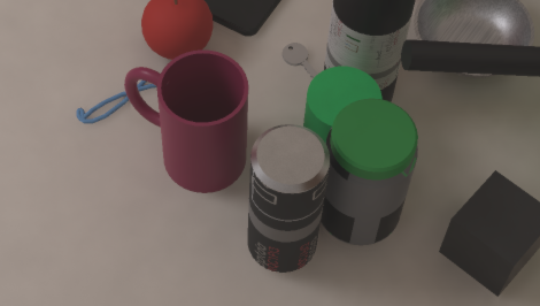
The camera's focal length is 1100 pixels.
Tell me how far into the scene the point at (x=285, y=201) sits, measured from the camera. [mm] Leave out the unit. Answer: 736
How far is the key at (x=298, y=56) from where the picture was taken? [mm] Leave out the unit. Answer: 936
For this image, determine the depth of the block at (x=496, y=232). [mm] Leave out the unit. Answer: 800
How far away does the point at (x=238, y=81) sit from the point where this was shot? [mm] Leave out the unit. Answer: 823
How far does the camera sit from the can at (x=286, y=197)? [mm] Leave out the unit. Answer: 730
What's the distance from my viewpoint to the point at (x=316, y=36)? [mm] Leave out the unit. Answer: 952
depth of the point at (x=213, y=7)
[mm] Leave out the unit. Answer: 953
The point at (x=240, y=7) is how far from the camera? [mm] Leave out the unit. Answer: 954
